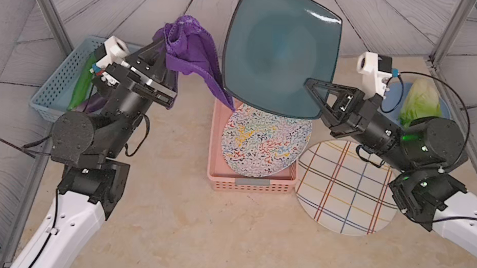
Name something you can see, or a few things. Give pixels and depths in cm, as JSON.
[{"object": "pink perforated plastic basket", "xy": [221, 178], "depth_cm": 88.9}]
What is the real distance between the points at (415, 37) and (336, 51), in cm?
74.2
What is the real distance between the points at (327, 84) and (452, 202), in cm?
23.8
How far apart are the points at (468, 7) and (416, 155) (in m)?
0.769
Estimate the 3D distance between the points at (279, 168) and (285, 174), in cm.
1.8
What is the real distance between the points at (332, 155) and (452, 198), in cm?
46.4
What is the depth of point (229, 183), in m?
0.902
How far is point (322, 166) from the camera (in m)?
0.983
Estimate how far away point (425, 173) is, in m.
0.539
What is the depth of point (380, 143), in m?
0.574
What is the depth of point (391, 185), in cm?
58.6
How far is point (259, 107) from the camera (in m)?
0.562
